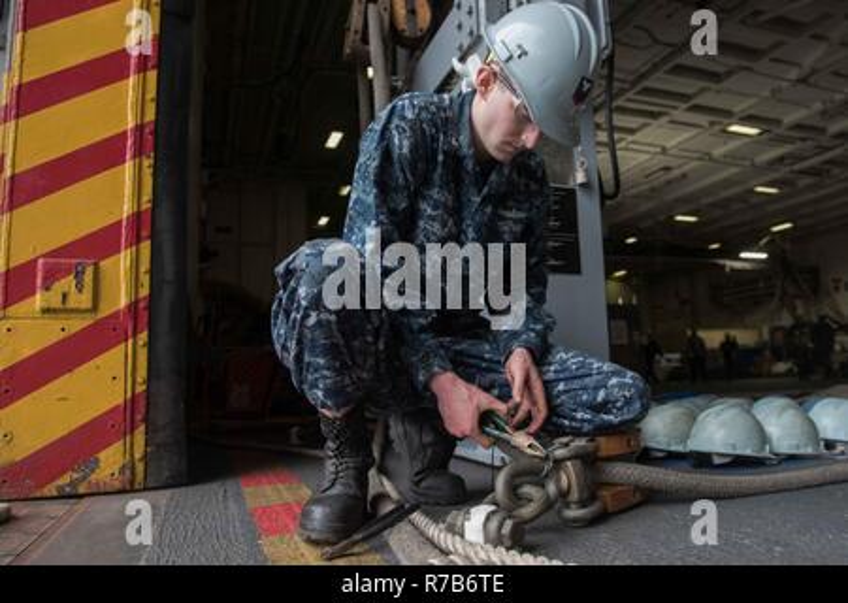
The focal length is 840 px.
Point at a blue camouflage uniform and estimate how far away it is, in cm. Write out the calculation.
Location: (426, 343)
Edges: (358, 159), (554, 430)
Size in pixels = sqrt((554 - 358)**2 + (430 - 159)**2) = 334 px
Actual size ~ 72.8 cm
Distance from the camera = focal length * actual size / size in pixels = 840 * 72.8 / 334 = 183.1 cm
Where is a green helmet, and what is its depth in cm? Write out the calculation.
Location: (730, 432)
Edges: (692, 428), (767, 438)
Size in pixels = sqrt((767 - 692)**2 + (438 - 428)**2) = 76 px
Actual size ~ 21.4 cm
Distance from the camera = focal length * actual size / size in pixels = 840 * 21.4 / 76 = 236.5 cm
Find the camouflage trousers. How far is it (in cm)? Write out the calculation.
Location: (385, 379)
Edges: (272, 323), (645, 409)
Size in pixels = sqrt((645 - 272)**2 + (409 - 323)**2) = 383 px
Actual size ~ 79.3 cm
Distance from the camera = focal length * actual size / size in pixels = 840 * 79.3 / 383 = 173.9 cm
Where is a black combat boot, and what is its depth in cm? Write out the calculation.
Location: (340, 481)
Edges: (326, 543), (358, 407)
Size in pixels = sqrt((358 - 326)**2 + (543 - 407)**2) = 140 px
Actual size ~ 29.0 cm
Distance from the camera = focal length * actual size / size in pixels = 840 * 29.0 / 140 = 174.0 cm
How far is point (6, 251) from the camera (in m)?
2.14
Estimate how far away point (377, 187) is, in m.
1.78
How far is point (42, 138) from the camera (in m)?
2.22
